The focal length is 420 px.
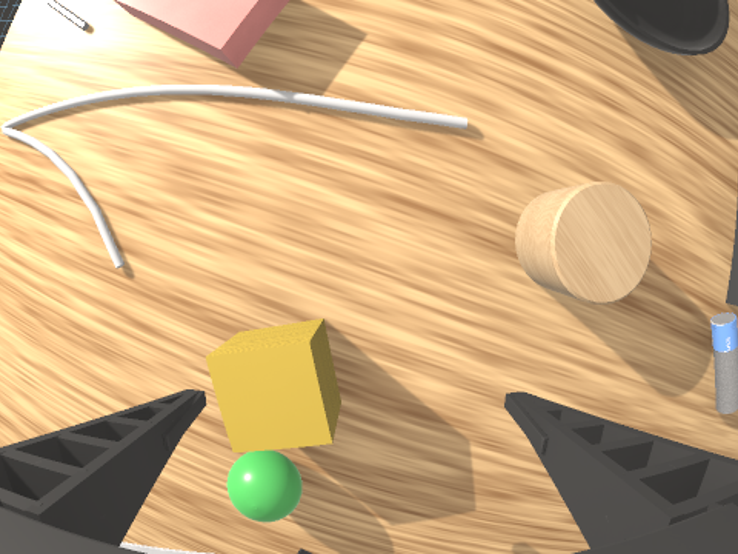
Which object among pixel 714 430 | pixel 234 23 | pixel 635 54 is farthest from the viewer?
pixel 714 430

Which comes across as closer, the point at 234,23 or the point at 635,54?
the point at 234,23

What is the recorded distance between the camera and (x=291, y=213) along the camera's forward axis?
0.201 metres

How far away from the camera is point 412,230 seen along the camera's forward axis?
20.0 centimetres

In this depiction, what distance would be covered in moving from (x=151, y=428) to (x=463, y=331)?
15.4cm

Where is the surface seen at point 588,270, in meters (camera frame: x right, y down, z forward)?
(0.088, -0.003, 0.153)

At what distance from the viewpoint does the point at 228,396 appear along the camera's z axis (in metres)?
0.164

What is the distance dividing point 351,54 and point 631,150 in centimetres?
15.9

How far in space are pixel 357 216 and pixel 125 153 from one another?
13.6cm

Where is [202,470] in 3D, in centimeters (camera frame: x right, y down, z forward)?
(-9.9, 11.5, 21.7)

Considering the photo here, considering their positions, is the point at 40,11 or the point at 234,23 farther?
the point at 40,11

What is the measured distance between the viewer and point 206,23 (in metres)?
0.166

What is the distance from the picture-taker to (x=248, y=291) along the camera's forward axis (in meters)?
0.205

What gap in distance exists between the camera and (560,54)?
0.188m

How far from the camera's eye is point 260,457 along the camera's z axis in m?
0.191

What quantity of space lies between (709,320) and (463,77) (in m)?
0.210

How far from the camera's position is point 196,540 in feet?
0.736
